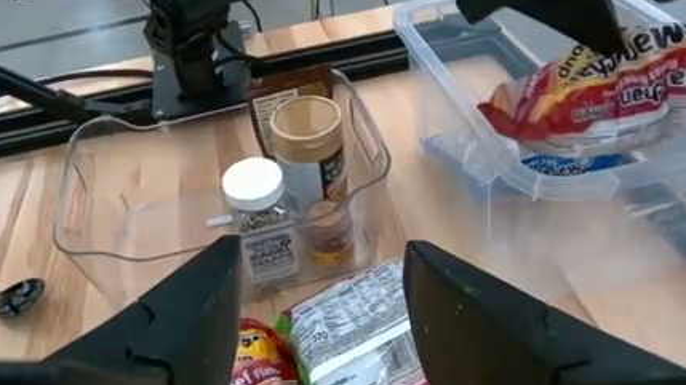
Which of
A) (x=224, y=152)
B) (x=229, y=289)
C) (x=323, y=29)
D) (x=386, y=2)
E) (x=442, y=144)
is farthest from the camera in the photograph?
(x=386, y=2)

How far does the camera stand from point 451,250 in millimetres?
463

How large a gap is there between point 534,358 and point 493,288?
0.066 feet

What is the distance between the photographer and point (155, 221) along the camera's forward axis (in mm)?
504

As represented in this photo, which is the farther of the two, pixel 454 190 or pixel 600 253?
pixel 454 190

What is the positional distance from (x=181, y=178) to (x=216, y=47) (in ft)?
0.689

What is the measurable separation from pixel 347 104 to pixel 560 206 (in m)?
0.195

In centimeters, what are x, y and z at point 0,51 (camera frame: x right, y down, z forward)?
(-189.9, -78.2, 263.3)

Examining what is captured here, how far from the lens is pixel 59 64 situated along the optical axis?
8.173 ft

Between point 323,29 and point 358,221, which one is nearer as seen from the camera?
point 358,221

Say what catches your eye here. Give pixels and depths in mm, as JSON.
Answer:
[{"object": "packet", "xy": [630, 72], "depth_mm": 317}]

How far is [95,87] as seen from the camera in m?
0.688

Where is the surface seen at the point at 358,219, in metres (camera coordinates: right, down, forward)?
(0.011, 0.021, 0.409)

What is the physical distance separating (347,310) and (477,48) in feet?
1.401

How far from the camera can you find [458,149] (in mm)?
478

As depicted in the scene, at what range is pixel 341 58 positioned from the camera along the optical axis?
2.259 ft

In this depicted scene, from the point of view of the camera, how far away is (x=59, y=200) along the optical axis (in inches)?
14.87

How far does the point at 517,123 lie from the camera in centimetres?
34.9
